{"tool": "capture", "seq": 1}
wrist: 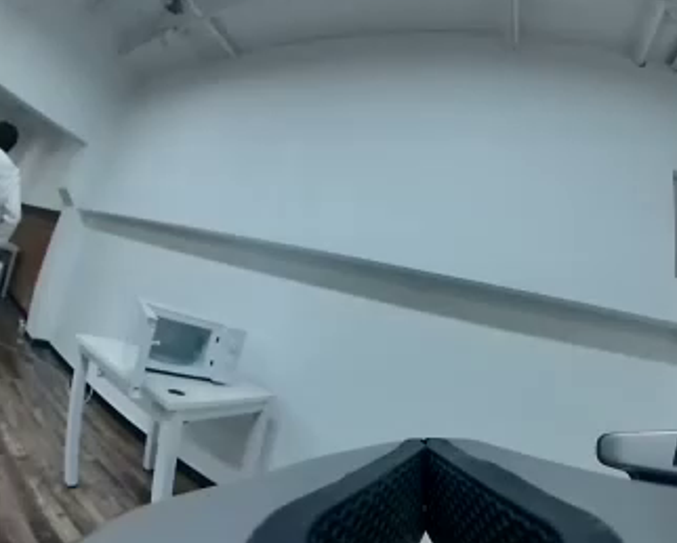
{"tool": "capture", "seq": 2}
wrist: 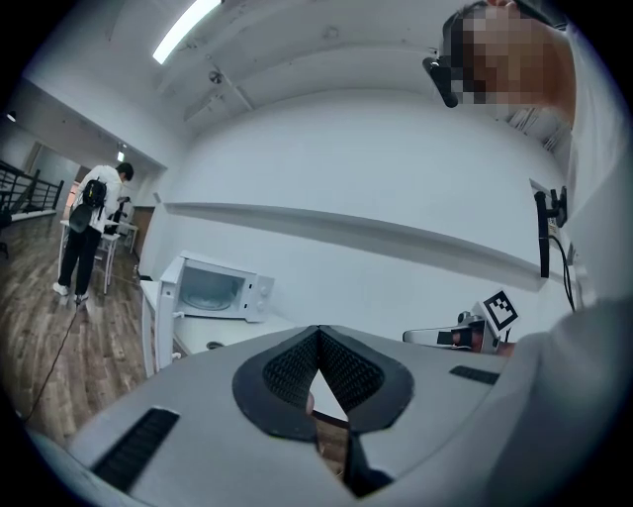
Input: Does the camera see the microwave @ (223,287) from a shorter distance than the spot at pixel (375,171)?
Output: Yes
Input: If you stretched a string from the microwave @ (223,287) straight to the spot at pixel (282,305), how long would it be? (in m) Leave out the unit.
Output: 0.44
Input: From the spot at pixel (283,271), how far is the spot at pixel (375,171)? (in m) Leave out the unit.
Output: 0.92
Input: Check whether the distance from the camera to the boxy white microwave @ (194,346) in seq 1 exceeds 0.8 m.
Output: Yes
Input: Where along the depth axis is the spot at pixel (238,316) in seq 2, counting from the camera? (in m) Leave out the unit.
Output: 0.64
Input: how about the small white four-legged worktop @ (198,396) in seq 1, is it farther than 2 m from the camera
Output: No
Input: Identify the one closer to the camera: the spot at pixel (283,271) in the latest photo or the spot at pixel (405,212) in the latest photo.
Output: spot at pixel (405,212) in the latest photo
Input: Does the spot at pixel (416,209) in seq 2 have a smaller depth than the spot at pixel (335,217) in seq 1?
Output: Yes
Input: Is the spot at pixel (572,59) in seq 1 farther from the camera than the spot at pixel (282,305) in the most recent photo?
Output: Yes
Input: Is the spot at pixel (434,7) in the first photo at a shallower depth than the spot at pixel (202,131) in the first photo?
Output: Yes
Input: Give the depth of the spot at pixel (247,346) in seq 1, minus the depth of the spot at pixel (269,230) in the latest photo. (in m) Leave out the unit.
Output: 0.57
